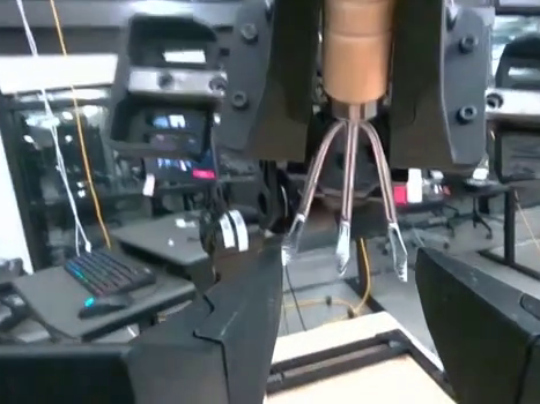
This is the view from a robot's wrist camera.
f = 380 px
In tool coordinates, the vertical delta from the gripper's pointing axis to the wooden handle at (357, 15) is 6.3 centimetres up.
